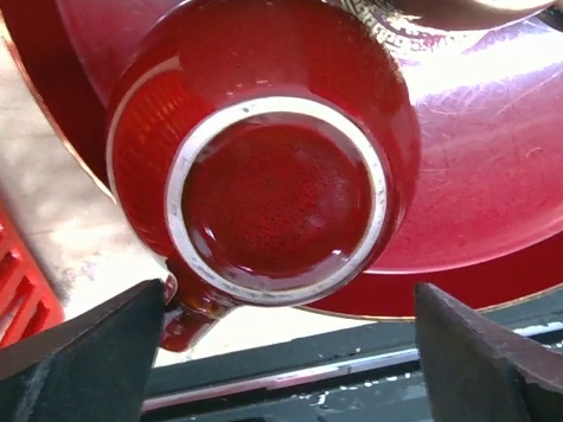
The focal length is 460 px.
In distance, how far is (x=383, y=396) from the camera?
27.5cm

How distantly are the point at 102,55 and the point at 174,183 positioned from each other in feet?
0.366

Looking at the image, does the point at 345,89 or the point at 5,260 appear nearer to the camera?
the point at 345,89

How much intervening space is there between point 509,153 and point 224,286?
150mm

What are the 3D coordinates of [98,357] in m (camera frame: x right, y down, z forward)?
(-0.040, 0.032, 0.103)

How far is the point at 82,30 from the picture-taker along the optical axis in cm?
18.3

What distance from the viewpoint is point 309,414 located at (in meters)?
0.283

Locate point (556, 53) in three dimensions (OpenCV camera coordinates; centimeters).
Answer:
(11.1, -6.3, 17.8)

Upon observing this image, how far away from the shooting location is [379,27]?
0.177 meters

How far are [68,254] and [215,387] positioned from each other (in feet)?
0.384

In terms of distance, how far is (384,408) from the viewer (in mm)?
278

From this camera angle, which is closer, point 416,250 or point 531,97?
point 531,97

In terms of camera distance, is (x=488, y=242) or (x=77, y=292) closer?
(x=488, y=242)

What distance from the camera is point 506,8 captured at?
9.3 centimetres

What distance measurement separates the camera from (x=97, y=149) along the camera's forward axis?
0.189 m

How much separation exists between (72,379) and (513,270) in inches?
7.70

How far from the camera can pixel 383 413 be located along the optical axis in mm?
280

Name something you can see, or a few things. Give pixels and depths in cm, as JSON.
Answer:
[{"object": "red tray", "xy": [543, 198], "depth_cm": 20.7}, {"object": "dark red mug", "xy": [264, 152], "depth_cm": 10.1}]
